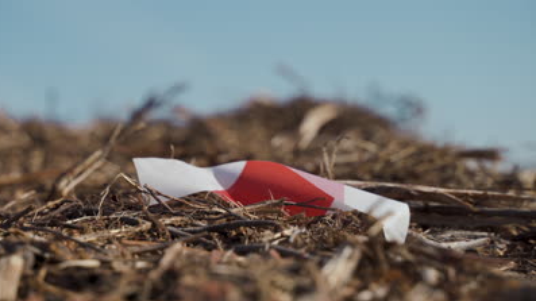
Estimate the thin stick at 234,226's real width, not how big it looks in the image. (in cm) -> 0.7
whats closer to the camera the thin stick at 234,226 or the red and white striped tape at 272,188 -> thin stick
